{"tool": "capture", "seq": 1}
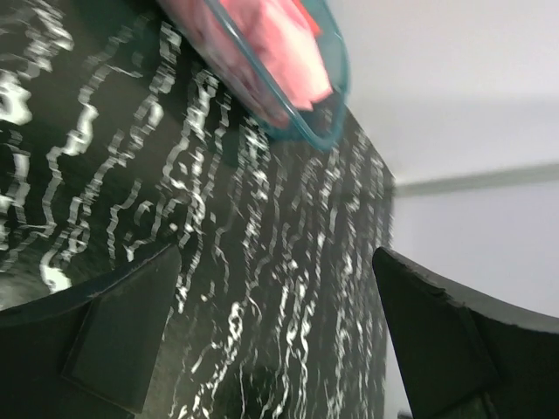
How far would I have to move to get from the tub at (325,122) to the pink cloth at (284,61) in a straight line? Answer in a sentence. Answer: The real-world distance between the tub at (325,122) and the pink cloth at (284,61) is approximately 16 cm.
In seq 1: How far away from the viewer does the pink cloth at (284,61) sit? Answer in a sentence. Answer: The image puts the pink cloth at (284,61) at a depth of 39 cm.
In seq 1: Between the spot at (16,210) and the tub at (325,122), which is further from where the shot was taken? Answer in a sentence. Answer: Between the tub at (325,122) and the spot at (16,210), the one lying at greater depth is the tub at (325,122).
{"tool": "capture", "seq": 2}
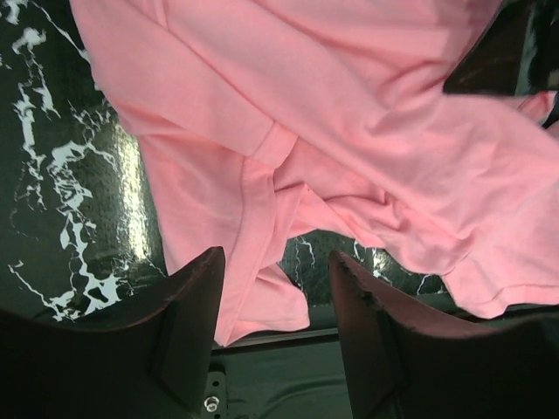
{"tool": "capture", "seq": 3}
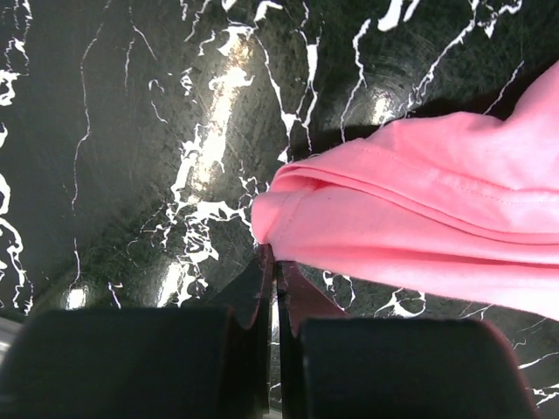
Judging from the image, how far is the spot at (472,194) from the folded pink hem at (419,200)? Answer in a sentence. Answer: distance from the spot at (472,194) to the folded pink hem at (419,200) is roughly 3 cm
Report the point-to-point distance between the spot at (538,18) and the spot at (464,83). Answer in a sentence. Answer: Between the spot at (538,18) and the spot at (464,83), the distance is 4 cm.
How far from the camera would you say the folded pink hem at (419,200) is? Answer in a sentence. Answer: From the viewpoint of this photo, the folded pink hem at (419,200) is 17 cm away.
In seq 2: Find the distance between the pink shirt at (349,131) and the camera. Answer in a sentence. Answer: The camera sees the pink shirt at (349,131) at a depth of 28 cm.
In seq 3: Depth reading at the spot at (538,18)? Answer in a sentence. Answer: From the look of it, the spot at (538,18) is 15 cm from the camera.
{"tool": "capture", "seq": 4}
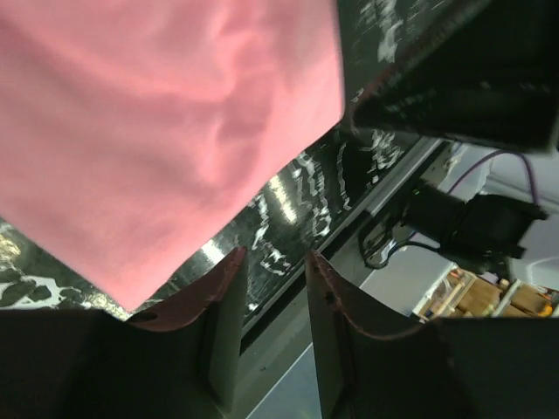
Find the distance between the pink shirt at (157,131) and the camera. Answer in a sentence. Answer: From where the picture was taken, the pink shirt at (157,131) is about 15 cm away.
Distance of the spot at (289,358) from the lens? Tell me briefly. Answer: The spot at (289,358) is at a depth of 43 cm.
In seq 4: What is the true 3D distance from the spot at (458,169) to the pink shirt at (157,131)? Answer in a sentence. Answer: The segment joining the spot at (458,169) and the pink shirt at (157,131) has a length of 52 cm.
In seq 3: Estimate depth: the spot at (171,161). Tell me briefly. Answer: The spot at (171,161) is at a depth of 20 cm.
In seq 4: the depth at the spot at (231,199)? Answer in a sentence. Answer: The camera is separated from the spot at (231,199) by 19 cm.
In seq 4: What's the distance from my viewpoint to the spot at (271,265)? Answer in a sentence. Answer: Relative to the camera, the spot at (271,265) sits at a depth of 31 cm.
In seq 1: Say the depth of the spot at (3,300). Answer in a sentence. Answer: From the look of it, the spot at (3,300) is 24 cm from the camera.
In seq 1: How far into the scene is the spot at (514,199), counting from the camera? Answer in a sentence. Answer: The spot at (514,199) appears at a camera distance of 89 cm.
